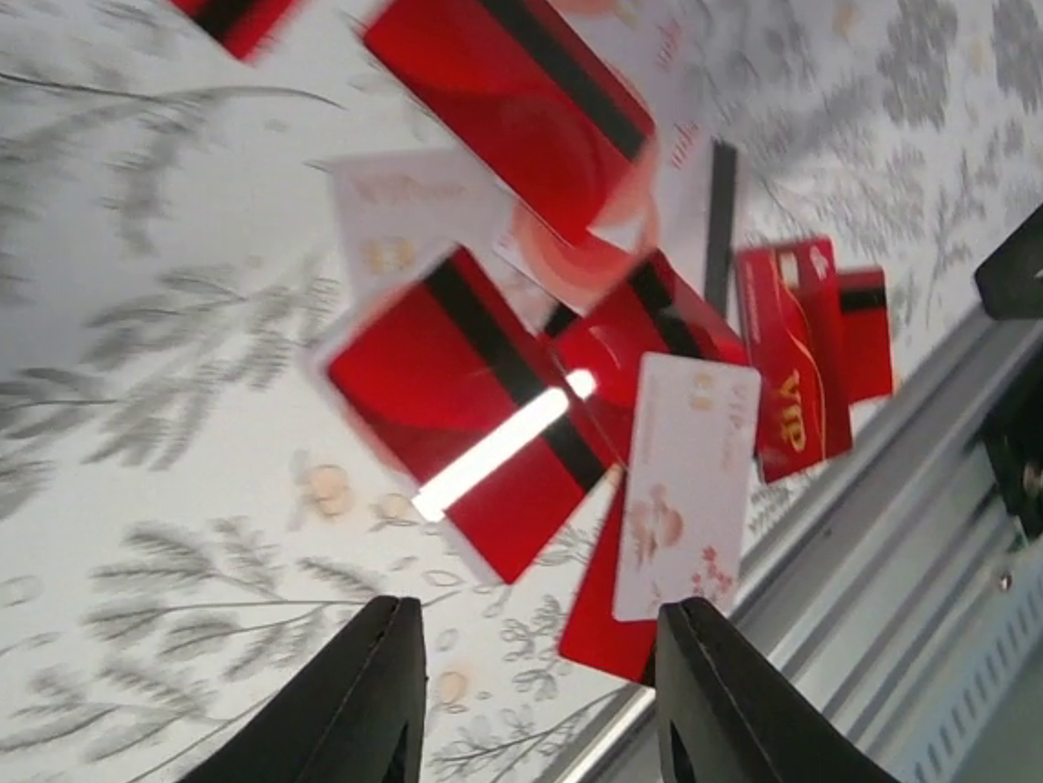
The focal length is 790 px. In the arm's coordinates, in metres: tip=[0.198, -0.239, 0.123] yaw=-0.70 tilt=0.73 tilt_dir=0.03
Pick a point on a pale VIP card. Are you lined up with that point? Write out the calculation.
Pale VIP card: at (694, 412)
Where the gripper would land, going straight down: (282, 506)
Error right in the image ≈ 0.136 m
Error up in the image ≈ 0.017 m
Image right, in the arm's axes = (cos(yaw), sin(yaw)) = (cos(-0.70), sin(-0.70)) = (0.765, -0.644)
Image up, in the arm's axes = (-sin(yaw), cos(yaw)) = (0.644, 0.765)
Move = error right · image right + error up · image up = 0.136 · (0.765, -0.644) + 0.017 · (0.644, 0.765) = (0.115, -0.075) m
Target = tip + move = (0.198, -0.239) + (0.115, -0.075) = (0.313, -0.314) m
Length of the move = √(0.115² + (-0.075)²) = 0.137 m
Lined up (within 0.02 m)? 0.137 ≥ 0.02, so no
